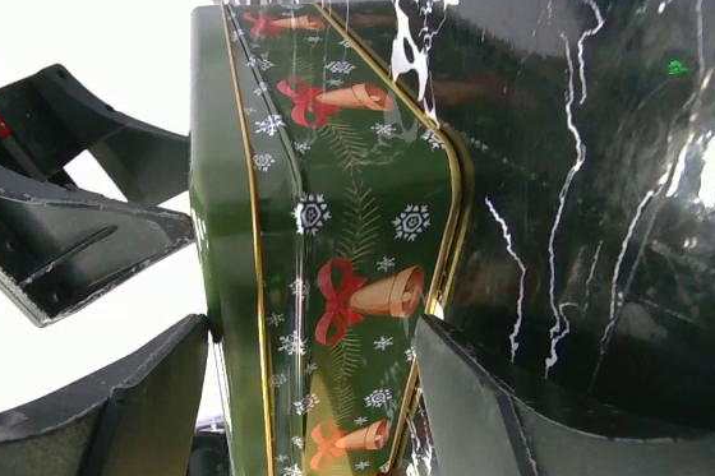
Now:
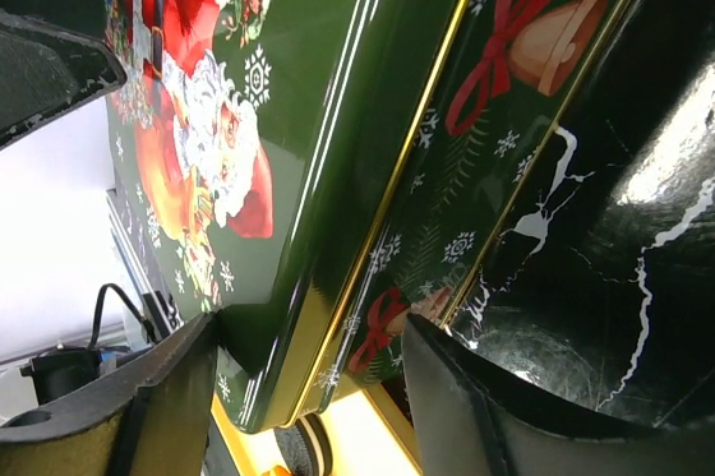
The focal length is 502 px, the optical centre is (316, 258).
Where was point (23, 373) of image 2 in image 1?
hidden
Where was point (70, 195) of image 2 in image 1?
hidden
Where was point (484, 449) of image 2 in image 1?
on the gripper
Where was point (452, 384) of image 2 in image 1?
on the gripper
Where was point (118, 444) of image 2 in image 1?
on the gripper
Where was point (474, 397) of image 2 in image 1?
on the gripper
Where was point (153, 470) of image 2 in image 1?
on the gripper
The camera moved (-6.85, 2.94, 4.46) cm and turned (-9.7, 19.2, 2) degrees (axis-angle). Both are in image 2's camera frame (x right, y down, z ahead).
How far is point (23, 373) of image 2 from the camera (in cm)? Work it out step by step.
In image 1: hidden, so can't triangulate
Depth by eye: about 47.1 cm
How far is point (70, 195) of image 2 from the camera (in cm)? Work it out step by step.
In image 1: hidden, so can't triangulate
Depth by eye: about 71.0 cm
